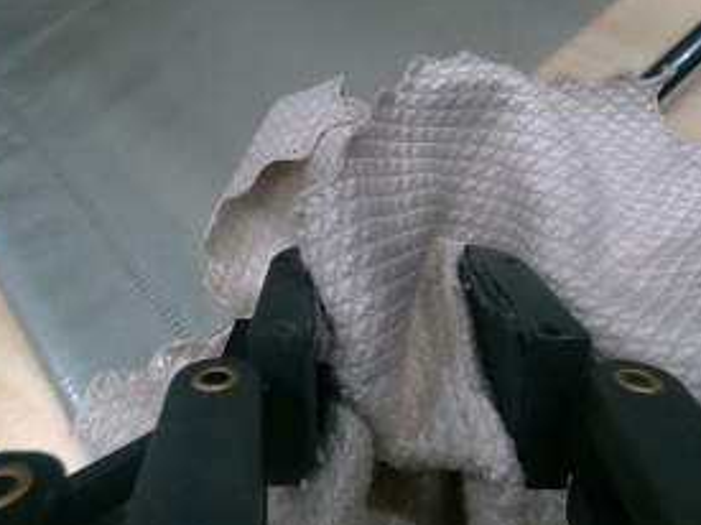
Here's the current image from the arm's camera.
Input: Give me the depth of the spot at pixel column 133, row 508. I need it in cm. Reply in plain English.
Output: Depth: 4.9 cm.
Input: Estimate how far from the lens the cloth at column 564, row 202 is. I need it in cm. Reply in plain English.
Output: Around 9.4 cm.
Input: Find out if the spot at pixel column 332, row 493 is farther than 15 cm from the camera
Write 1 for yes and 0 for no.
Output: 0
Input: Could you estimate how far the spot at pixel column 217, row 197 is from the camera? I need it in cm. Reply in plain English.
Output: That's 14.6 cm.
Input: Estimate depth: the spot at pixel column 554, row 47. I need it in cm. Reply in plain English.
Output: Around 15.2 cm.
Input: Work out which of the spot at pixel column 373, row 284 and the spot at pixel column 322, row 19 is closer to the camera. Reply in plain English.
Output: I'd say the spot at pixel column 373, row 284.
